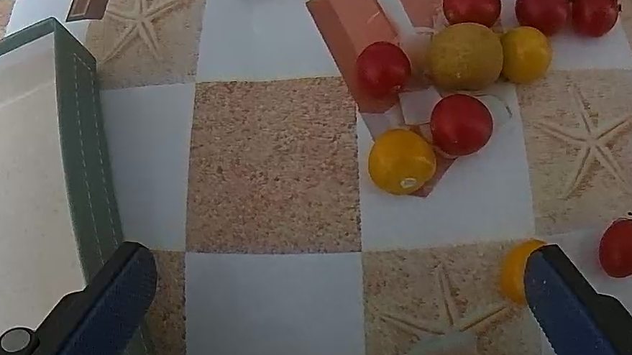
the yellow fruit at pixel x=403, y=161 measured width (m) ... 0.021
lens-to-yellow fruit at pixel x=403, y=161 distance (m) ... 0.141
